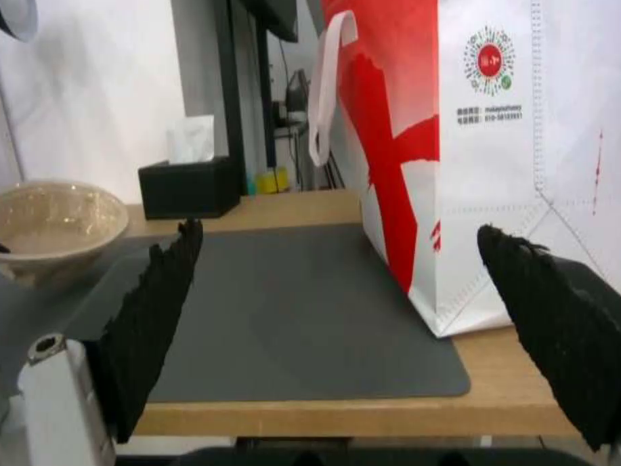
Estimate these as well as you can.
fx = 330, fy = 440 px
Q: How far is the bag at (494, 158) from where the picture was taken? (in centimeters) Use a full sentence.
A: The distance from the camera to the bag at (494, 158) is 29.8 centimeters.
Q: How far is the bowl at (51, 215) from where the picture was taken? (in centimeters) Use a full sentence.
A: The distance from the camera to the bowl at (51, 215) is 55.2 centimeters.
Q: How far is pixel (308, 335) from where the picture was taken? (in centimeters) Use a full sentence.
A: The distance from the camera to pixel (308, 335) is 36.6 centimeters.
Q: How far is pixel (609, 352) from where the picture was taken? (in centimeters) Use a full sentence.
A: The distance from the camera to pixel (609, 352) is 7.5 centimeters.
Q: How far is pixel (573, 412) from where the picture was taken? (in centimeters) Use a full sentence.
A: The distance from the camera to pixel (573, 412) is 8.5 centimeters.
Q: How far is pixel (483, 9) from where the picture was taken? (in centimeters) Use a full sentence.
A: The distance from the camera to pixel (483, 9) is 28.6 centimeters.
